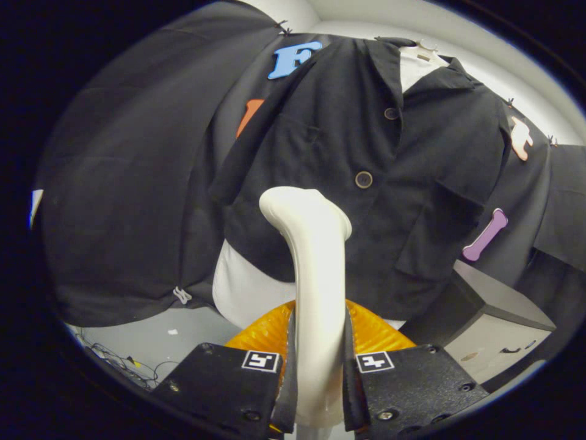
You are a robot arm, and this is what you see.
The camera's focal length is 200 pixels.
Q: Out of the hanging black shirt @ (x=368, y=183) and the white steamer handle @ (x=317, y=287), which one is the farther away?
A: the hanging black shirt
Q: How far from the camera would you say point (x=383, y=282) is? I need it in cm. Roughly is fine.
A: 24 centimeters
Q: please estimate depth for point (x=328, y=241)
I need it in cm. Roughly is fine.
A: 13 centimeters
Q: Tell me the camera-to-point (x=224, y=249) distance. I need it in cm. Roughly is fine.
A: 31 centimeters
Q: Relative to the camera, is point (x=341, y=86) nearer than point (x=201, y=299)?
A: yes
